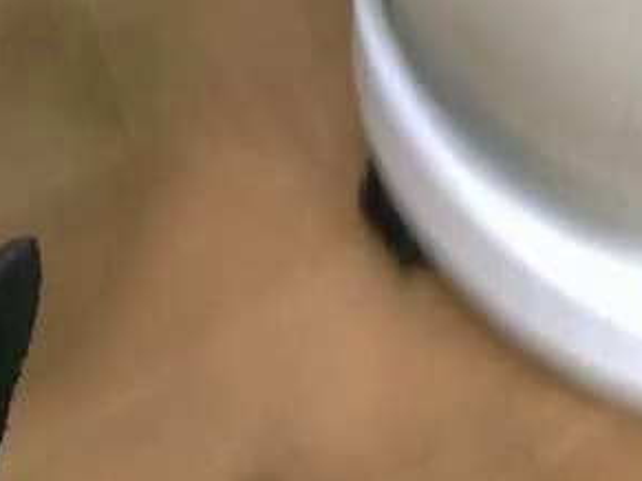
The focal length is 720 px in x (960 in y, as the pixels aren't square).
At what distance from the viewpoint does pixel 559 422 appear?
381 mm

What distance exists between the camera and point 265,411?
396 millimetres

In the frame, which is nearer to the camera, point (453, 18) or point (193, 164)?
point (453, 18)

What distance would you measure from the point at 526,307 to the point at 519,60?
3.98 inches

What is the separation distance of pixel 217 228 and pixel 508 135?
0.208 m

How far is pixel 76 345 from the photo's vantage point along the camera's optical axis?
1.391 ft

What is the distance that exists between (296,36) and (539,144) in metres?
0.270

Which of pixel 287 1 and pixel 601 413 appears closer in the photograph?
pixel 601 413

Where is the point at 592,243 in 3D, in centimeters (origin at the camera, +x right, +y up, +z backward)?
(11.4, -0.1, -30.9)

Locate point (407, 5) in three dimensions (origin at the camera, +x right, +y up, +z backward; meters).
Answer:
(0.037, 0.077, -0.318)

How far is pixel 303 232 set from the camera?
448 millimetres

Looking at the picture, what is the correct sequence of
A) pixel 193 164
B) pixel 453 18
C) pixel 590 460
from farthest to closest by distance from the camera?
pixel 193 164, pixel 590 460, pixel 453 18

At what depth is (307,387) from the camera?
0.401m

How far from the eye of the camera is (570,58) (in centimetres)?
25.3

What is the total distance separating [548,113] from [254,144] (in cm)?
24.4

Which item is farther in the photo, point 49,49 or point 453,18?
point 49,49

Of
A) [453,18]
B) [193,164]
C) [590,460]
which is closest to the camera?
[453,18]

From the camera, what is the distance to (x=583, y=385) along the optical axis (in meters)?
0.388

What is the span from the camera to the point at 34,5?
0.570 metres

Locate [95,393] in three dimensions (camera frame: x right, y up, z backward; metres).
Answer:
(-0.132, -0.067, -0.409)

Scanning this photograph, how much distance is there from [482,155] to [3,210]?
0.325 metres

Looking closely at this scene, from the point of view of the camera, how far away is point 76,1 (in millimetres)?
566

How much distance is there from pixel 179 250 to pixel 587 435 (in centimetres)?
24.8
